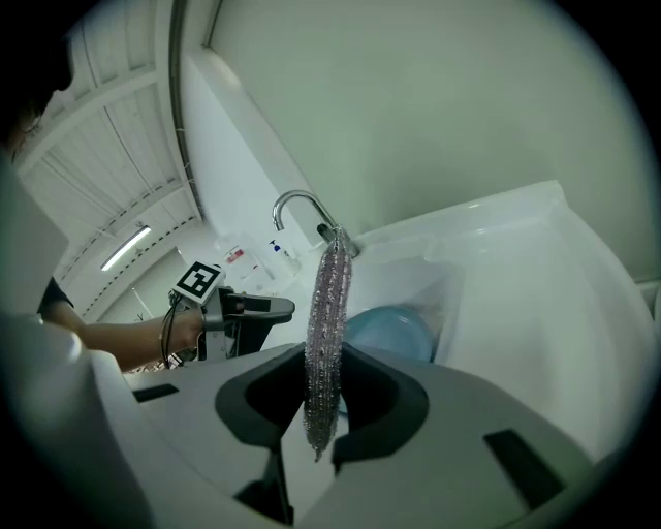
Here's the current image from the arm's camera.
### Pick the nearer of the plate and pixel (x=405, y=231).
the plate

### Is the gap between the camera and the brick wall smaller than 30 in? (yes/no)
I can't find the brick wall in this picture.

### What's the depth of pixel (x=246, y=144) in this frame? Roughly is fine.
about 22 in

